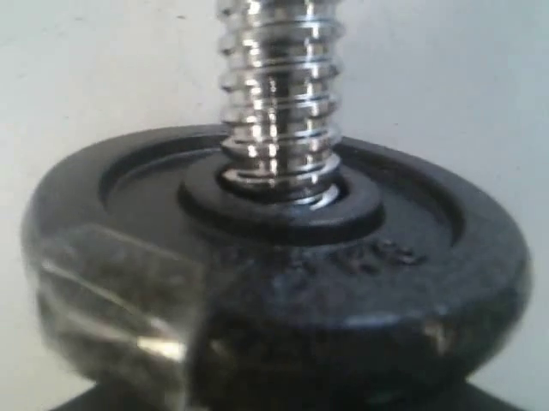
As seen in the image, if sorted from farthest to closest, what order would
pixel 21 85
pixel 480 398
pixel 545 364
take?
pixel 545 364, pixel 21 85, pixel 480 398

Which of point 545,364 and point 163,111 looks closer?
point 163,111

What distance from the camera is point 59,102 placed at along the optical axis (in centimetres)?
13.5

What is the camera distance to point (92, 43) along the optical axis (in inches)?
5.22

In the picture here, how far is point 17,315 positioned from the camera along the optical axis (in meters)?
0.145

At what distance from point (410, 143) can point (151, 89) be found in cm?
8.7

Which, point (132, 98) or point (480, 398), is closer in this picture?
point (480, 398)

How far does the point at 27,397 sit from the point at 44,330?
0.086ft

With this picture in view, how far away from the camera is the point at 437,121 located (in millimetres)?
141

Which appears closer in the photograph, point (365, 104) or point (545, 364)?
point (365, 104)

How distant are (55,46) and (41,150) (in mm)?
33

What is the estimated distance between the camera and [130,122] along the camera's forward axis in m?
0.138

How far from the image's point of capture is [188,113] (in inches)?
5.49

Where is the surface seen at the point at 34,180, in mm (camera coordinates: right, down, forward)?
(-77, -2, 138)

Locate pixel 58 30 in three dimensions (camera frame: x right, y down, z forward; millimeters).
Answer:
(-66, -48, 131)

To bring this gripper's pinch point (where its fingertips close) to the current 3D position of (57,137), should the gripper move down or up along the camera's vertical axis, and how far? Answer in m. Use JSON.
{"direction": "up", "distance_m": 0.048}

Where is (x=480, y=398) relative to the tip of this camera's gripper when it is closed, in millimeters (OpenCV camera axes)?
(29, 0, -57)

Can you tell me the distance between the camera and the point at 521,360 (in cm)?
17.1

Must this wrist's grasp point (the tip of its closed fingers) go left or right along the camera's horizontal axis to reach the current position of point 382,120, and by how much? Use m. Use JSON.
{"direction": "right", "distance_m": 0.034}

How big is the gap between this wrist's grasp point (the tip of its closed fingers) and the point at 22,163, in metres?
0.092

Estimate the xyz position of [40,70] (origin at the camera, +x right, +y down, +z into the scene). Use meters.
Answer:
(-0.072, -0.036, 0.133)

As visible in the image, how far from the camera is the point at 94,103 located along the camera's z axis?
0.448 feet

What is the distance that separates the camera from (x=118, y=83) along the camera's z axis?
5.35 inches

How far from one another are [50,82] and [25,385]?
0.106 meters

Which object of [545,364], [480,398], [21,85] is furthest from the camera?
[545,364]

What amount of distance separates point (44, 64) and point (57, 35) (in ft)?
0.033
